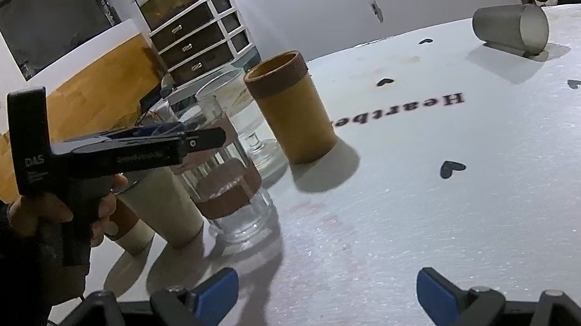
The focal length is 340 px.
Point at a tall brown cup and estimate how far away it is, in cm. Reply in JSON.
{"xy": [291, 112], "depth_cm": 36.2}
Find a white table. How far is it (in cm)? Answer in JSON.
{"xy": [480, 170], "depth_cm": 27.6}
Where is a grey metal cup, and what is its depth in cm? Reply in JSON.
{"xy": [509, 26], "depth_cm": 38.1}
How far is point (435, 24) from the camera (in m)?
1.13
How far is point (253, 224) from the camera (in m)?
0.33
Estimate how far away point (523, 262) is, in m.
0.20
